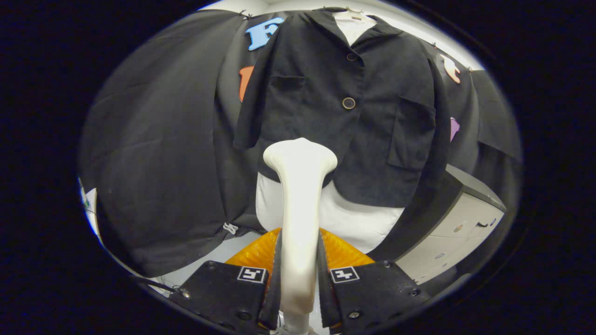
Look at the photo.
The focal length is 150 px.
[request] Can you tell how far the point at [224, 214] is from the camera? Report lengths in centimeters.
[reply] 113
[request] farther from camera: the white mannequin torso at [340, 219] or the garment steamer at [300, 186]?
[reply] white mannequin torso
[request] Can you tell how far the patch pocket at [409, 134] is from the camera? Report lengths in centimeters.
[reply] 23
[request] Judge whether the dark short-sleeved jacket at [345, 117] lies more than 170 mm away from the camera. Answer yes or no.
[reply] yes
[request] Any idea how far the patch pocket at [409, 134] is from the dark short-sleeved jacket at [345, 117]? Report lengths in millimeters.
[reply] 137
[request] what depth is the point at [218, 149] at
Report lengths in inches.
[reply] 32
